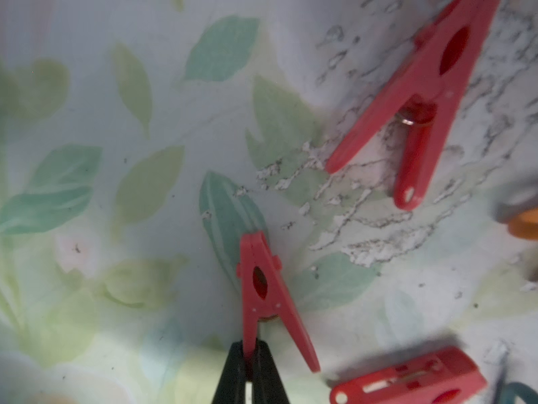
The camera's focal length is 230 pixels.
The lateral shift required before the jaws line up with the clothespin at (422, 94) is 5.0 centimetres right.
